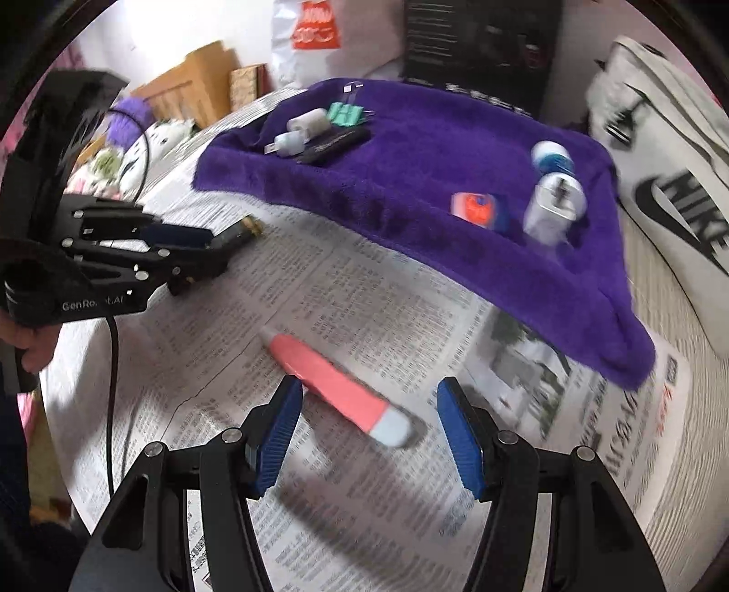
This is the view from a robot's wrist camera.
> For the spot at (280, 436) and the pale cap at (392, 428), which is farther from the camera?
a. the pale cap at (392, 428)
b. the spot at (280, 436)
a
> If you stretched a string from the pale cap at (392, 428) straight to the spot at (280, 436), how long would it be?
a. 2 cm
b. 5 cm
b
> Is the spot at (442, 529) further away from the camera than the spot at (392, 260)?
a. No
b. Yes
a
> How far into the scene is the spot at (506, 189), counting from the camera?
a. 39 cm
b. 19 cm
b
> Report the point-to-point distance between the spot at (551, 158) and the spot at (394, 185).
a. 13 cm
b. 24 cm
a
